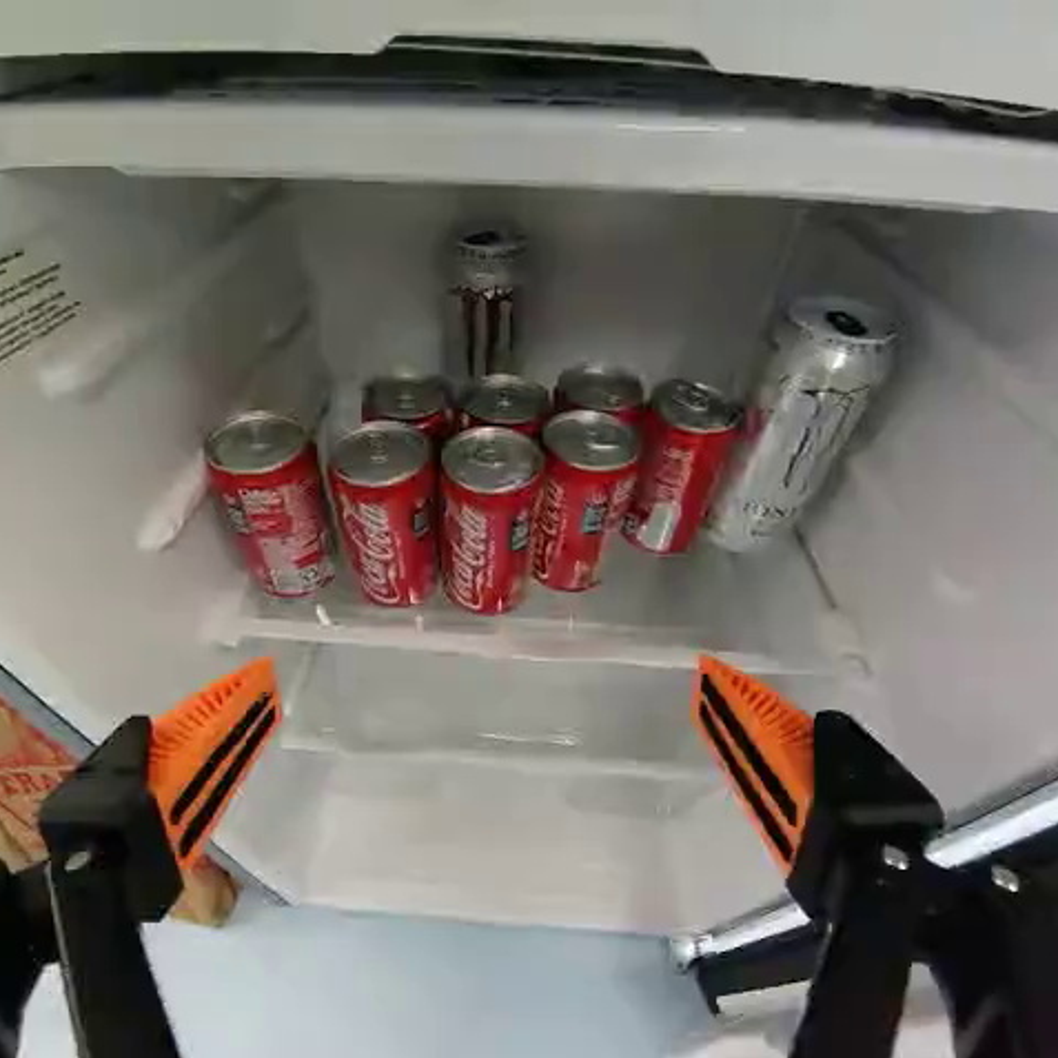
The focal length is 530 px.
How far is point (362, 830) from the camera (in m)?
0.58
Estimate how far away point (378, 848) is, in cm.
57.4
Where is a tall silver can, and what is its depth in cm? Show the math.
Position in the image: (808, 424)
Edge pixels: (760, 546), (853, 299)
Apparent size = sqrt((853 - 760)^2 + (546 - 299)^2) = 264 px
Physical size: about 15.3 cm
Depth = focal length * physical size / apparent size = 530 * 15.3 / 264 = 30.7 cm
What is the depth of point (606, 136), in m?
0.15
